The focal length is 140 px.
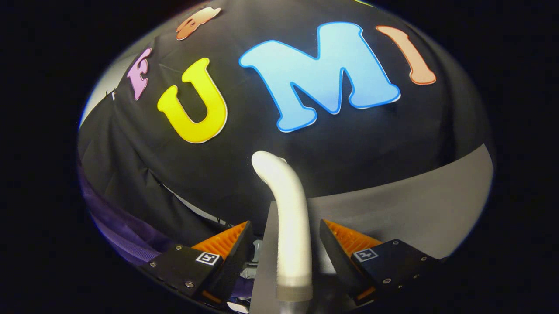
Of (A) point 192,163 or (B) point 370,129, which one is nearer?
(B) point 370,129

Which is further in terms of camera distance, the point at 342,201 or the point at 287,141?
the point at 287,141

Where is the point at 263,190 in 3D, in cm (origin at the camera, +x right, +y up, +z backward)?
(-7.9, -12.5, -54.0)

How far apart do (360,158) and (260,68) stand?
1.346ft

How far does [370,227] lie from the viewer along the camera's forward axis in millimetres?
134

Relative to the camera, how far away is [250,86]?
1.059 ft

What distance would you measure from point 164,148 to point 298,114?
1.994ft

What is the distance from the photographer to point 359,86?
0.264m

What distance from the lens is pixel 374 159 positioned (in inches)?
15.22

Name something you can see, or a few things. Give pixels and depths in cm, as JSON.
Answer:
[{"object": "black cloth wall", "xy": [371, 139], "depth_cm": 35.0}]

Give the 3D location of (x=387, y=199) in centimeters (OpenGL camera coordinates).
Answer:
(13.9, -5.7, -14.9)

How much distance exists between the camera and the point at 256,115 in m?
0.378

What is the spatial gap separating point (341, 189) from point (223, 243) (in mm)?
471

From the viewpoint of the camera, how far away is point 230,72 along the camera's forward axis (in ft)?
0.982

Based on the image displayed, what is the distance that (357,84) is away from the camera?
0.262m

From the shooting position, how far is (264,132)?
16.09 inches

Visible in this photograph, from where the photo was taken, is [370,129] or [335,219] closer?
[335,219]

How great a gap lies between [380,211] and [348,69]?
0.340 m
